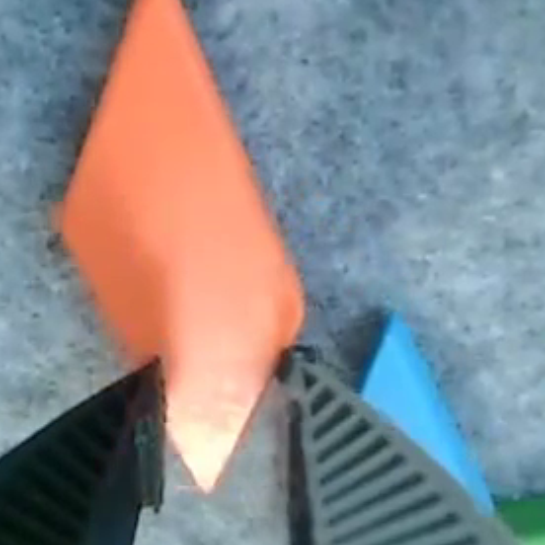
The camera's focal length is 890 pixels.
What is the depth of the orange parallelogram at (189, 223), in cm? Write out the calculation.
Real span ≈ 2.6 cm
Endpoints: (80, 270), (260, 193)
Apparent span = √((260 − 80)² + (270 − 193)²) = 196 px
Depth = focal length × real span / apparent span = 890 × 2.6 / 196 = 11.8 cm
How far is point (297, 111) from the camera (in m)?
0.112
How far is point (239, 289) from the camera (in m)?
0.116
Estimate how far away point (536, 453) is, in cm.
13.2
